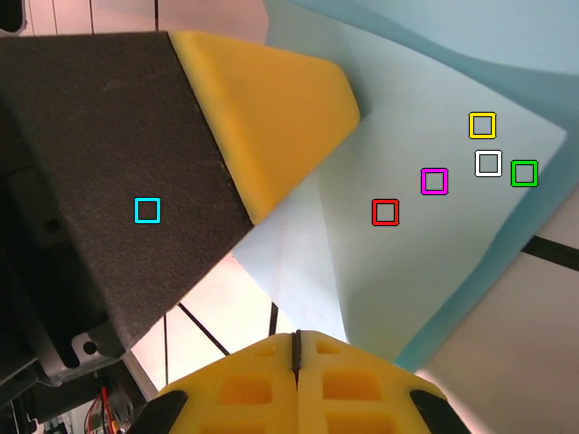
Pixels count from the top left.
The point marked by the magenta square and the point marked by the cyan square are 6.2cm apart.
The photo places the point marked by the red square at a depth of 9.3cm.
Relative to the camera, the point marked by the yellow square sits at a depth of 7.2cm.
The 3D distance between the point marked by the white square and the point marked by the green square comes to 0.7cm.
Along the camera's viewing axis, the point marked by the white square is 7.3cm out.
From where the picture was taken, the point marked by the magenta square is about 8.2cm away.
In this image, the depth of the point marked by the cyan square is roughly 6.3cm.
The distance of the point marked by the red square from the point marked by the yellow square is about 3.1cm.
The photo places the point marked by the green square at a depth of 6.8cm.
